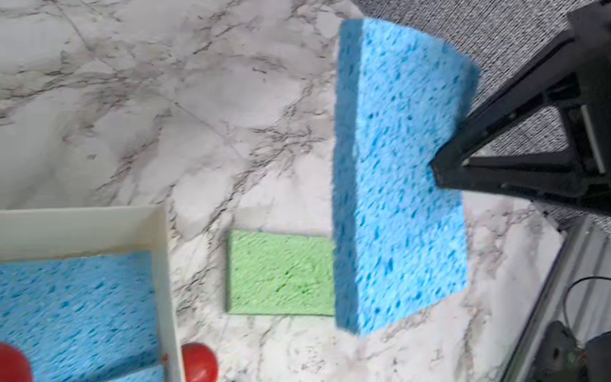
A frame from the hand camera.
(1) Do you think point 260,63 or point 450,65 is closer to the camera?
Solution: point 450,65
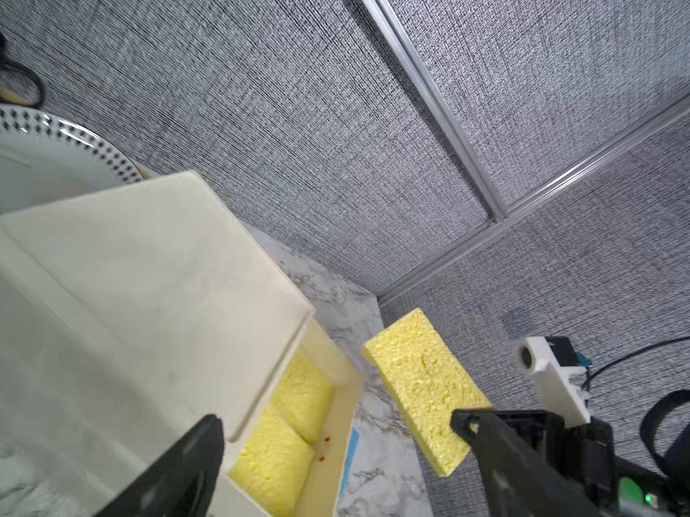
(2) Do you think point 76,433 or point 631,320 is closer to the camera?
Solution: point 76,433
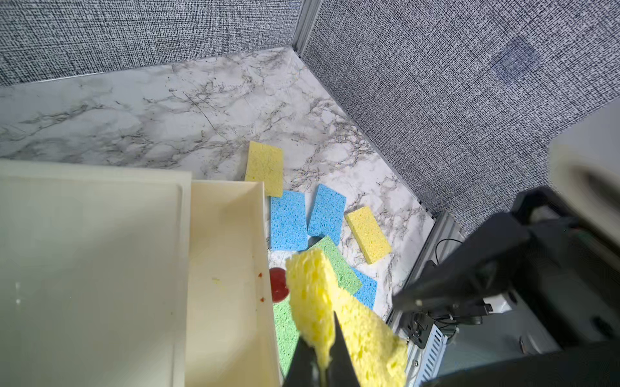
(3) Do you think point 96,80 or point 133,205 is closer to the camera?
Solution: point 133,205
